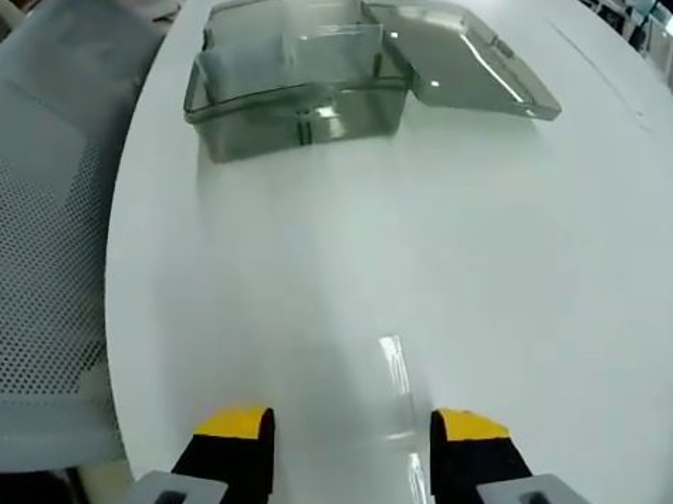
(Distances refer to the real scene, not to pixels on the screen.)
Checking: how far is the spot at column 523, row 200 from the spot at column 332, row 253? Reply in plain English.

~0.119 metres

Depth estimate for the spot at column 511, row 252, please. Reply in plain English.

I'd say 0.143 metres.

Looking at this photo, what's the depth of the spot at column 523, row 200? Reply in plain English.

The camera is 0.155 metres from the spot at column 523, row 200.

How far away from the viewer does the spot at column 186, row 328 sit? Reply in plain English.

About 0.130 metres.

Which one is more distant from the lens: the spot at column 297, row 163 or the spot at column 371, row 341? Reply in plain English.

The spot at column 297, row 163 is the farther one.

